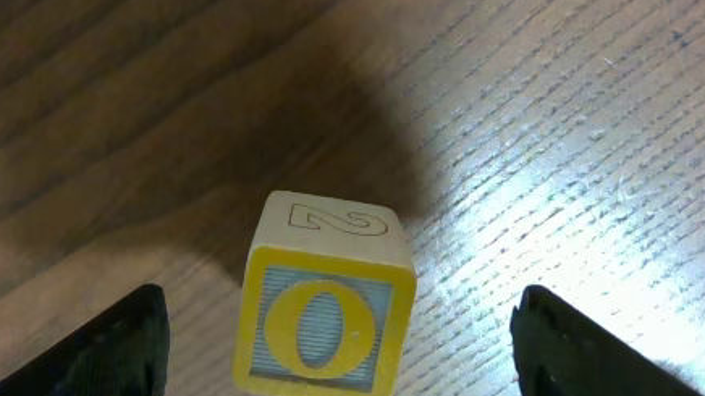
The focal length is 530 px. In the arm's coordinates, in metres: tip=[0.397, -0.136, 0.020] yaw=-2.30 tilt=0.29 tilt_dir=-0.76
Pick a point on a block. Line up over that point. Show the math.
Block: at (330, 273)
Where the gripper would land: (331, 315)
Error right in the image ≈ 0.001 m
Error up in the image ≈ 0.010 m
Image right, in the arm's axes = (cos(yaw), sin(yaw)) = (cos(-2.30), sin(-2.30)) = (-0.666, -0.746)
Image up, in the arm's axes = (-sin(yaw), cos(yaw)) = (0.746, -0.666)
Move = error right × image right + error up × image up = 0.001 × (-0.666, -0.746) + 0.010 × (0.746, -0.666) = (0.007, -0.007) m
Goal = tip + move = (0.397, -0.136) + (0.007, -0.007) = (0.404, -0.143) m
Distance to move = √(0.007² + (-0.007)²) = 0.010 m
Lined up before moving (within 0.02 m)? 0.010 < 0.02, so yes
